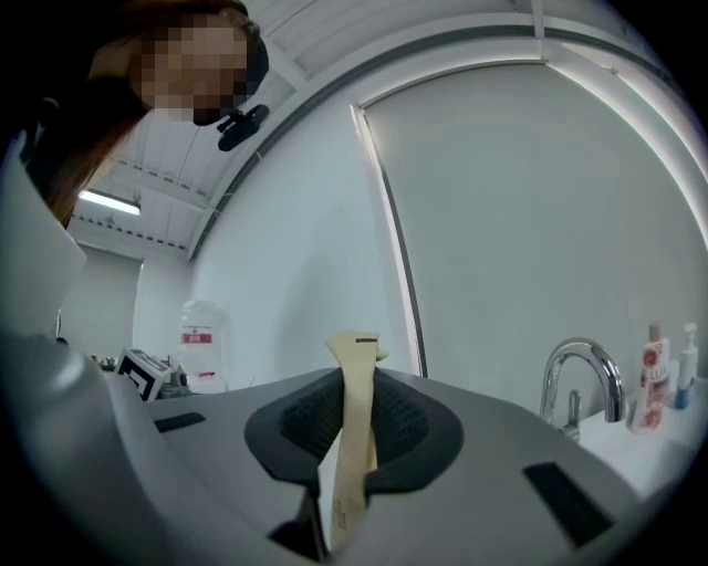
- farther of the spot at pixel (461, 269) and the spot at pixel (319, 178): The spot at pixel (319, 178).
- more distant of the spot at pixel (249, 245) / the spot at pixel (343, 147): The spot at pixel (249, 245).
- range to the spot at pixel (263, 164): 1.275 m.
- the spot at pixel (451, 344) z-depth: 0.436 m.
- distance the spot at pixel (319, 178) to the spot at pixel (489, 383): 0.972 m.
